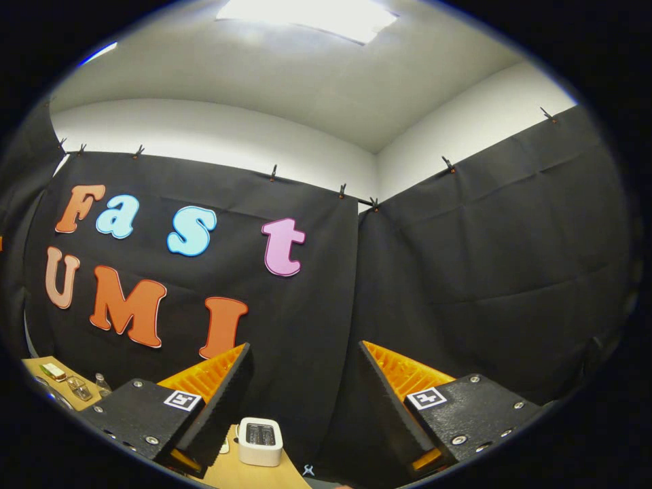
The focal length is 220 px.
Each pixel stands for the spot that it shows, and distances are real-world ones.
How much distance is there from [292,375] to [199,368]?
729mm

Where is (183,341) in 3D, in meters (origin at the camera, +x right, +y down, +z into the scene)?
(-0.469, 0.373, 0.541)

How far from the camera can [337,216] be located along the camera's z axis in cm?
93.3

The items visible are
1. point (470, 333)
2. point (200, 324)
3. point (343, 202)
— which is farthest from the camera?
point (343, 202)

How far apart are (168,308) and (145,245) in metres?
0.258

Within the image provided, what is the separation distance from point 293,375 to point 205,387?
73.7 cm

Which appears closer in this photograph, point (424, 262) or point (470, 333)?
point (470, 333)

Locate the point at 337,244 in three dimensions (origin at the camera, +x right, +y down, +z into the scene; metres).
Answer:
(0.046, 0.002, 0.878)

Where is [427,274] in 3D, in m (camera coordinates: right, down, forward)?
(0.318, 0.101, 0.616)

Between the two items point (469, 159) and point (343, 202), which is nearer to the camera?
point (469, 159)

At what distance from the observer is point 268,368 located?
62.9cm

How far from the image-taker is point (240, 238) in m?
0.709

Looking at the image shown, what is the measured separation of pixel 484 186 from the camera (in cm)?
48.1

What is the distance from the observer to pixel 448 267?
1.811ft

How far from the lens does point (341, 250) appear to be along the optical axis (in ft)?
2.878

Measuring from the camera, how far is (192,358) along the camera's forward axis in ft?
1.777

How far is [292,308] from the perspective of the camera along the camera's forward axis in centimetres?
71.8

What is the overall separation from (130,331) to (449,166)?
51.77 inches

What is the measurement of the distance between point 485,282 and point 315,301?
56.5 centimetres

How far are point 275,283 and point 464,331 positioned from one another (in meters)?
0.616

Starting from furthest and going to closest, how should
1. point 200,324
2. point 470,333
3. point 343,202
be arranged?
point 343,202 → point 200,324 → point 470,333

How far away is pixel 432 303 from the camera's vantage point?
565 millimetres

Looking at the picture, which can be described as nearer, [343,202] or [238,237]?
[238,237]
